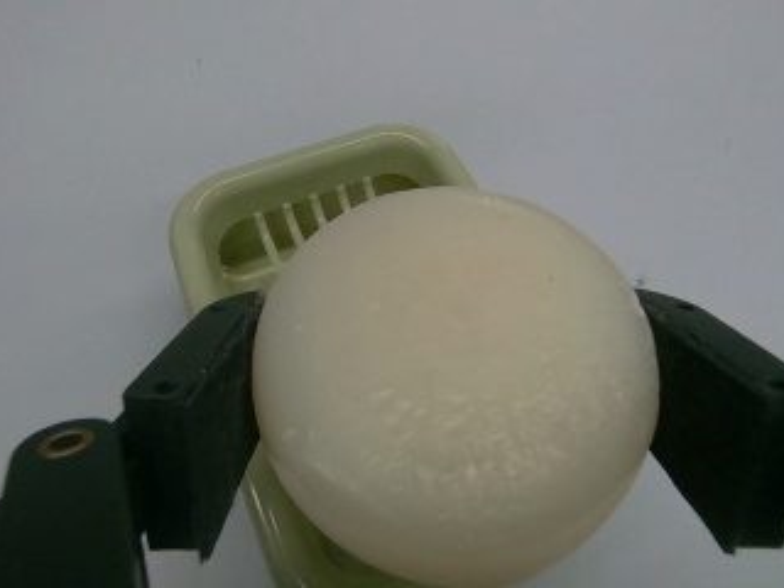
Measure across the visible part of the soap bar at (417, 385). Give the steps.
Actual span ≈ 6.0 cm
Endpoints: (253, 385), (657, 385)
Span in the image = 657 - 253 = 404 px
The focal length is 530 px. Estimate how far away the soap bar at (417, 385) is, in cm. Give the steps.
Distance from the camera = focal length · actual span / span in the image = 530 · 6.0 / 404 = 7.9 cm
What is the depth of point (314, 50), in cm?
22.1
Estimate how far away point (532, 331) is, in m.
0.076
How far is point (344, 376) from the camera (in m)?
0.074
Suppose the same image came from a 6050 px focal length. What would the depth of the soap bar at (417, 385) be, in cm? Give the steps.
Distance from the camera = focal length · actual span / span in the image = 6050 · 6.0 / 404 = 89.9 cm
